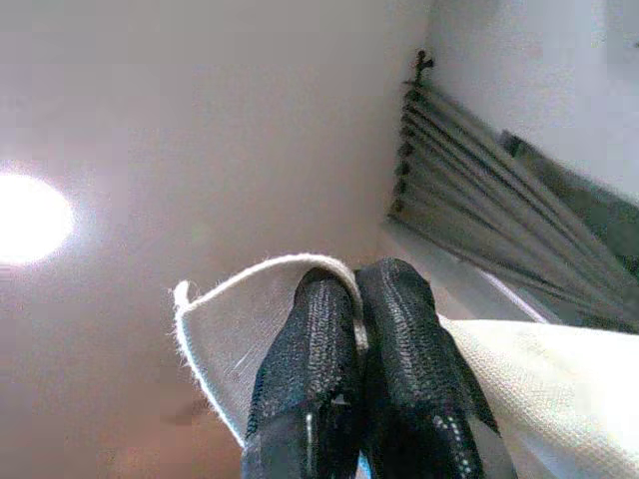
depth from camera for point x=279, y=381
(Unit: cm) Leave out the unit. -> 6.2
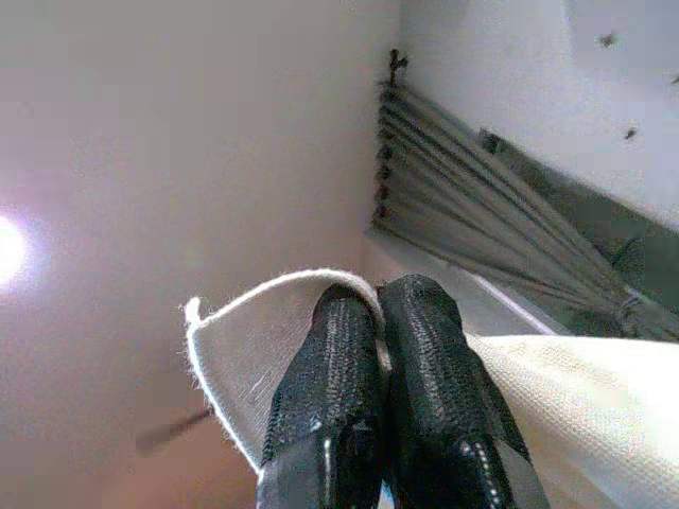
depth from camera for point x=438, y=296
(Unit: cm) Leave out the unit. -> 8.5
